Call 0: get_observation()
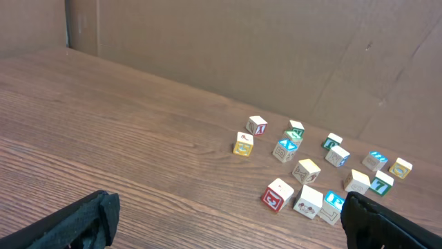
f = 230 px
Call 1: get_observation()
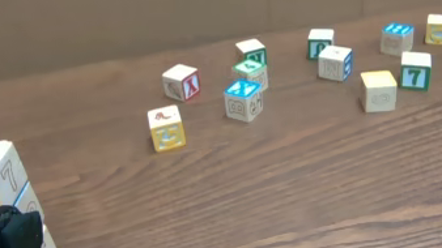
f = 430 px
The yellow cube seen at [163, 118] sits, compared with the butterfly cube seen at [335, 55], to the left in the photo.
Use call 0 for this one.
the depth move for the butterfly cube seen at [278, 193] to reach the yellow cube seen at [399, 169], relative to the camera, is farther
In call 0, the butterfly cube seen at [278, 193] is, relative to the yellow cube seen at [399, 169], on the left.
